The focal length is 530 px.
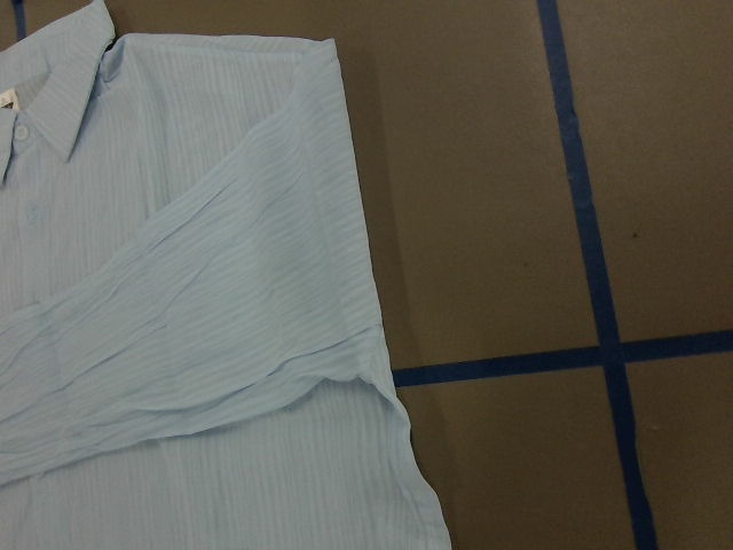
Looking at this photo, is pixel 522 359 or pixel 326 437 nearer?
pixel 522 359

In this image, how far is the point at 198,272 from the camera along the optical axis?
347mm

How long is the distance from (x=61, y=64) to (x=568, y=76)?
0.371 m

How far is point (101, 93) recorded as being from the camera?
39.3cm

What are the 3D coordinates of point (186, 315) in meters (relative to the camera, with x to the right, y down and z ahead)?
(-0.119, 0.028, 0.345)

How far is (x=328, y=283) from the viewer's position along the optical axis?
31.1cm

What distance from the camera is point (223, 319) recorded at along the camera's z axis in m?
0.336

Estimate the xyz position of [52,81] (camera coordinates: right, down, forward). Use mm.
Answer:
(-246, -149, 411)

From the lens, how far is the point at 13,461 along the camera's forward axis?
14.69 inches

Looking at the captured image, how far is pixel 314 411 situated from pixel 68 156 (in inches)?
10.70

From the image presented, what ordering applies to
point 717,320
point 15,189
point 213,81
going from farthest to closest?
point 15,189 > point 213,81 > point 717,320

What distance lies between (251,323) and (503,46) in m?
0.221

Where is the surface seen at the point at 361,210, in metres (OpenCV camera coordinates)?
(-0.004, -0.037, 0.307)

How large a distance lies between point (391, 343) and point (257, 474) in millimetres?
115

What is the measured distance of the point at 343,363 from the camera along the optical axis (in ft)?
0.975

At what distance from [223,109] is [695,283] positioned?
0.299 metres

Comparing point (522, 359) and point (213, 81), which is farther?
point (213, 81)

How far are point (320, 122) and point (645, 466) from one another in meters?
0.254

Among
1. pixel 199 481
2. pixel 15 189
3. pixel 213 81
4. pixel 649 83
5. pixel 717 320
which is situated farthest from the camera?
pixel 15 189

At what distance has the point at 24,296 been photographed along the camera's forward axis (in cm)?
39.6

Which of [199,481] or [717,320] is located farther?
[199,481]

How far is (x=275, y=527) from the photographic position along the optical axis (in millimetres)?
310

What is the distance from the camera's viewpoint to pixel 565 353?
0.889 feet
